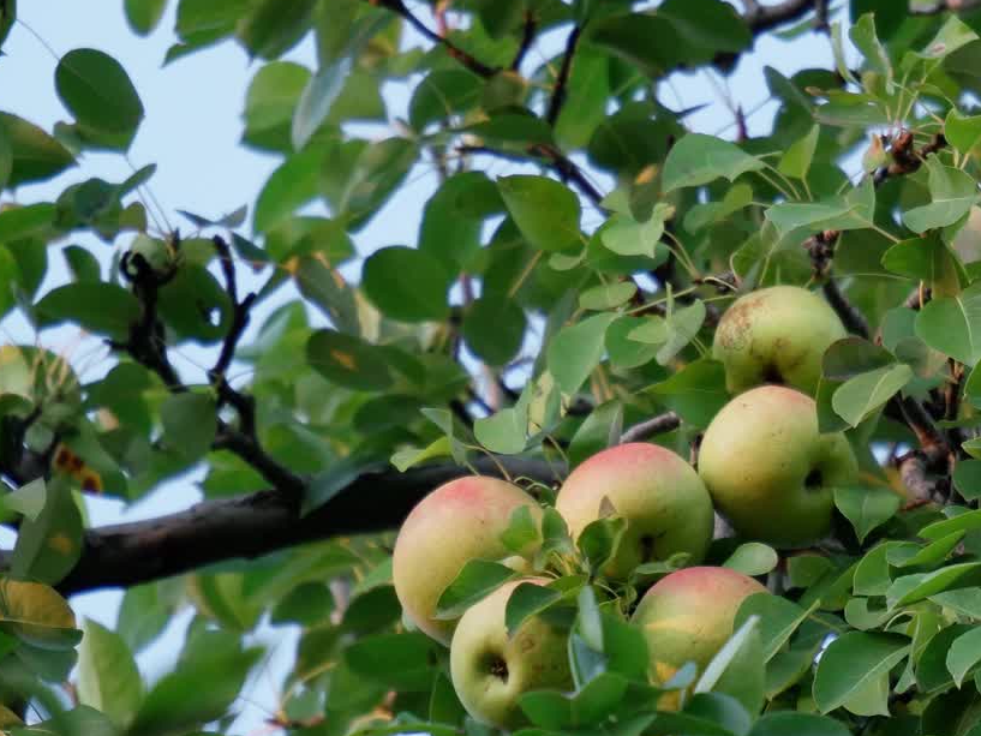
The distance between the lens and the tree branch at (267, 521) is 141.1 centimetres.
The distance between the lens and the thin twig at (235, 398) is 139.2 centimetres.
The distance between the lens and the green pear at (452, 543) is 110.3 centimetres.
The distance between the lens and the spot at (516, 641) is 103.6 centimetres.
